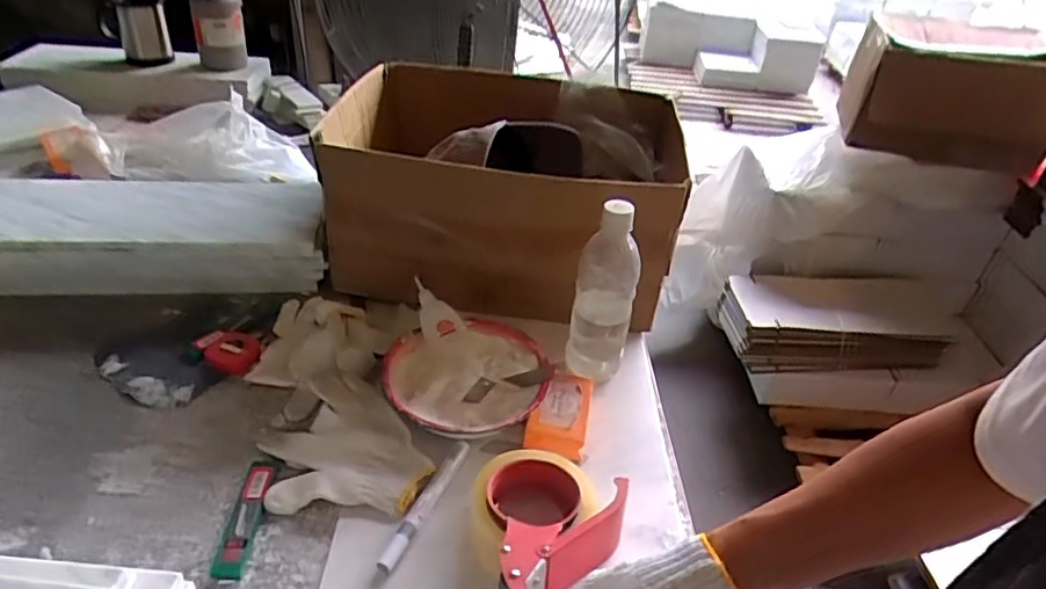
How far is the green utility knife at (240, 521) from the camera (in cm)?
57.3
